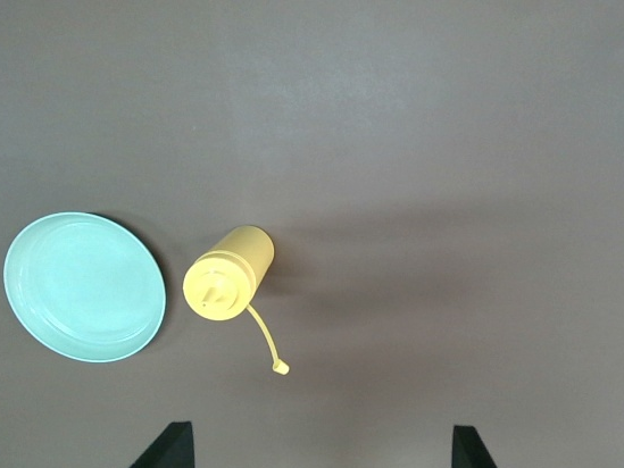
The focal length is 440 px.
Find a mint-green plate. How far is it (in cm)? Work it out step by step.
Pixel: (84, 283)
Opposite edges: (5, 287), (164, 287)
Apparent size = 164 - 5 = 159 px
True size ≈ 19.6 cm
Distance = focal length × true size / apparent size = 440 × 19.6 / 159 = 54.2 cm
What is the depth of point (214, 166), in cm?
53.1
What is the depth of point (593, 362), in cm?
61.3
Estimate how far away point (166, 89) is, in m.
0.506
